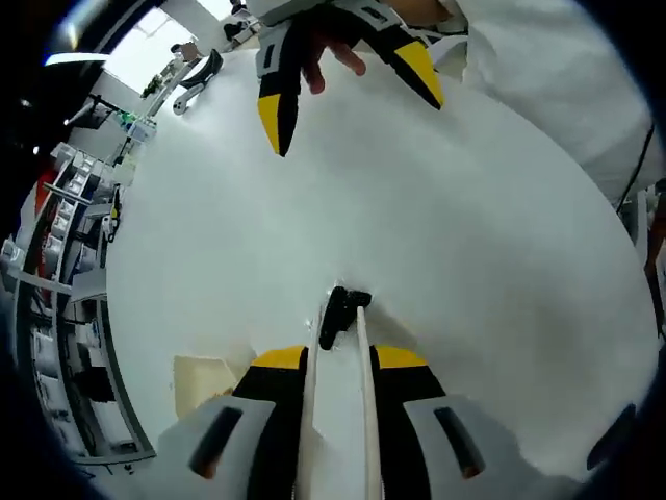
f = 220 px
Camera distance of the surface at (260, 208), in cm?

It's about 21.8 centimeters away.

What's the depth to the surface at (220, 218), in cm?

Looks like 24.3 centimeters.

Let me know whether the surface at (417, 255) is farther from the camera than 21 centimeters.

No

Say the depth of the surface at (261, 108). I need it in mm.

About 127 millimeters from the camera.

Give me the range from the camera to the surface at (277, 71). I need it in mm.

The camera is 118 millimeters from the surface at (277, 71).

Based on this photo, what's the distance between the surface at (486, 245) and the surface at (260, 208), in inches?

The distance is about 8.3 inches.

